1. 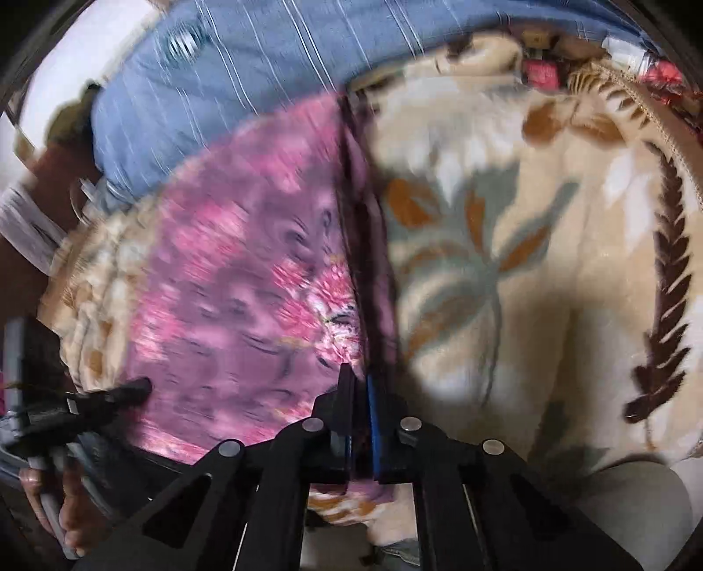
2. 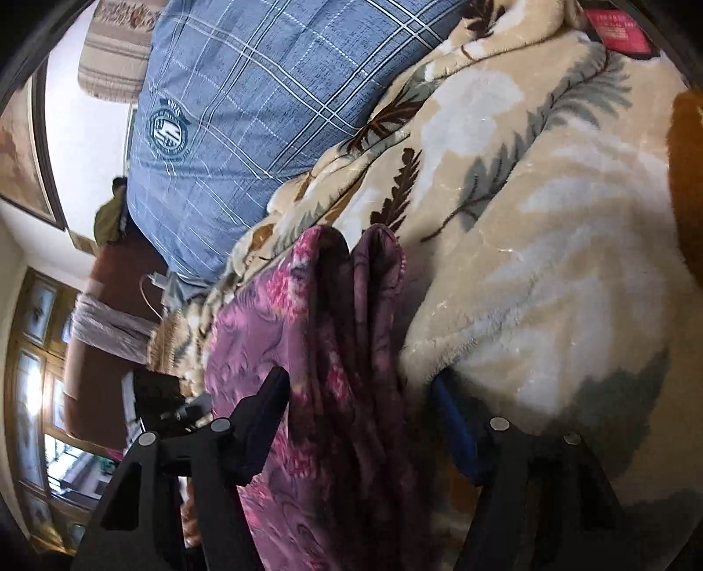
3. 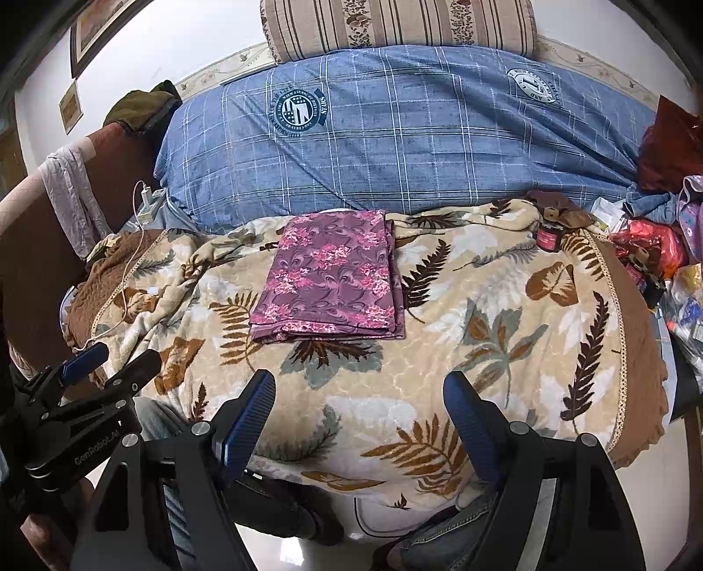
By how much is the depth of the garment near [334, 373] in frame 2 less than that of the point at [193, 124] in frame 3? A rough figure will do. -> 18 in
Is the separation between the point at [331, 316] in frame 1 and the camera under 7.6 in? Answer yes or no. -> Yes
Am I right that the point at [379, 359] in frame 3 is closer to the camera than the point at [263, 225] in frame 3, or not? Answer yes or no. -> Yes
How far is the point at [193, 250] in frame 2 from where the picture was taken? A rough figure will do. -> 24 in
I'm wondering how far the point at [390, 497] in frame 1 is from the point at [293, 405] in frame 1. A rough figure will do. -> 3 in
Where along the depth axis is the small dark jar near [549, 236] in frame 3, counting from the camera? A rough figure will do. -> 18 in
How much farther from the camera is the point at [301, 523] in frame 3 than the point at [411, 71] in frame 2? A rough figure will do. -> 9 in
